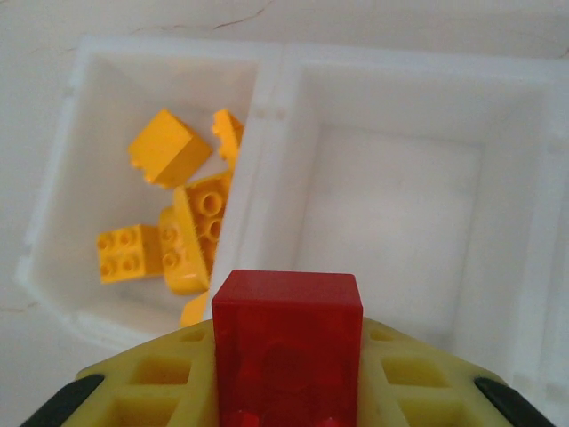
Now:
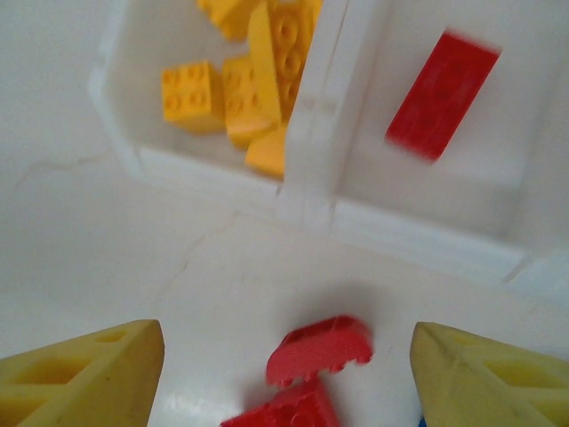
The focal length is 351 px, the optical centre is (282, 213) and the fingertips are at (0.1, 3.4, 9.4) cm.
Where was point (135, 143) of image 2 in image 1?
[72, 311]
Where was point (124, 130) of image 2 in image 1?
[58, 303]
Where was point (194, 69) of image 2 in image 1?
[126, 235]
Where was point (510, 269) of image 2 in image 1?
out of view
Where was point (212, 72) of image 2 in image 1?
[146, 232]
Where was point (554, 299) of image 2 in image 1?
out of view
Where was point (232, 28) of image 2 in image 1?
[168, 183]
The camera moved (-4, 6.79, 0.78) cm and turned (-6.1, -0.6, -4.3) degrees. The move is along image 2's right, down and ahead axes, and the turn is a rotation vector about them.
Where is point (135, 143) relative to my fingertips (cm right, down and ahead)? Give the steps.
Match in image 1: (72, 311)
Lens distortion: small
Corrected for the turn = (72, 311) rotated by (6.1, 0.6, 4.3) degrees = (76, 256)
Disparity in y = 256 - 143 = 113 px
Pixels from centre = 256 - 213 = 43 px
Depth = (focal length × move down - pixels from centre × move ahead) / disparity = (351 × 6.79 - 43 × 0.78) / 113 = (2383.29 - 33.54) / 113 = 2349.75 / 113 = 20.8 cm
Right of the camera = (x - centre x) × depth / focal length = (135 - 282) × 20.8 / 351 = -8.7 cm
Down from the camera = (y - centre y) × depth / focal length = (143 - 213) × 20.8 / 351 = -4.1 cm
From the fingertips = (right, down, depth) - fingertips = (-8.7, -4.1, 20.8) - (0.1, 3.4, 9.4) = (-8.8, -7.5, 11.4) cm
Is that point where the fingertips would close? no
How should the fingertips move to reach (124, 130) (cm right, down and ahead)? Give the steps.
Match in image 1: (58, 303)
Lens distortion: small
Corrected for the turn = (58, 303) rotated by (6.1, 0.6, 4.3) degrees = (63, 247)
Disparity in y = 247 - 130 = 117 px
Pixels from centre = 247 - 213 = 34 px
Depth = (focal length × move down - pixels from centre × move ahead) / disparity = (351 × 6.79 - 34 × 0.78) / 117 = (2383.29 - 26.52) / 117 = 2356.77 / 117 = 20.1 cm
Right of the camera ≈ -9.2 cm
Down from the camera ≈ -4.8 cm
From the fingertips = (right, down, depth) - fingertips = (-9.2, -4.8, 20.1) - (0.1, 3.4, 9.4) = (-9.3, -8.2, 10.7) cm
Is that point where the fingertips would close? no
